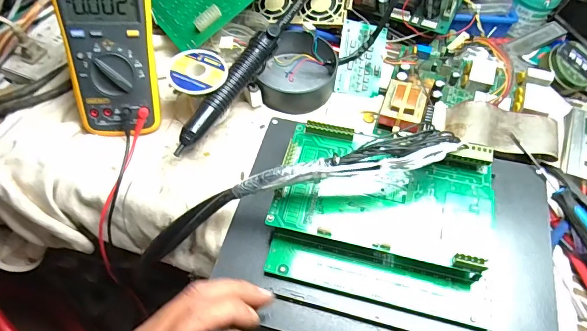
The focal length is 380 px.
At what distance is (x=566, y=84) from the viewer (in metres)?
0.501

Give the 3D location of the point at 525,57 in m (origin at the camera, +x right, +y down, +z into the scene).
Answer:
(0.321, -0.150, 0.529)

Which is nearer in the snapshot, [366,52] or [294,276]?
[294,276]

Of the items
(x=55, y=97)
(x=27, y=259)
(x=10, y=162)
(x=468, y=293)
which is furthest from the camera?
(x=27, y=259)

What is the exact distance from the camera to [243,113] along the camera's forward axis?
0.467 metres

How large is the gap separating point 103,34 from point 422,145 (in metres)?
0.325

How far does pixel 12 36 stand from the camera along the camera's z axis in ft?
1.534

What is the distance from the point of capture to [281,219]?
0.353 m

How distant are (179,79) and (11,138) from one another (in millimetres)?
192

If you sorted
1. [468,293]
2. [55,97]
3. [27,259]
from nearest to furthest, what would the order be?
[468,293]
[55,97]
[27,259]

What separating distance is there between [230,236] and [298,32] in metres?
0.272

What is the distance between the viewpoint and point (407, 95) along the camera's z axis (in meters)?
0.443

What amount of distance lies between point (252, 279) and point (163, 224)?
4.58 inches

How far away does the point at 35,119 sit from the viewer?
426 millimetres

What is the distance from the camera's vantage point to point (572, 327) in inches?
13.91

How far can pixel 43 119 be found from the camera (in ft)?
1.399

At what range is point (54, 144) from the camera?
0.409 m

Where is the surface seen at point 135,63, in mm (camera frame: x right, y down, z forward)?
(-163, -106, 395)

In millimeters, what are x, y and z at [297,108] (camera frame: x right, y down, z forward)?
(5, -71, 474)

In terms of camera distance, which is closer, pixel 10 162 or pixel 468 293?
pixel 468 293

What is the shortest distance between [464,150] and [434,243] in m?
0.093

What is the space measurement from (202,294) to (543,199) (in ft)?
1.141

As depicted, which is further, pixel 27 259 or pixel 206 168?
pixel 27 259
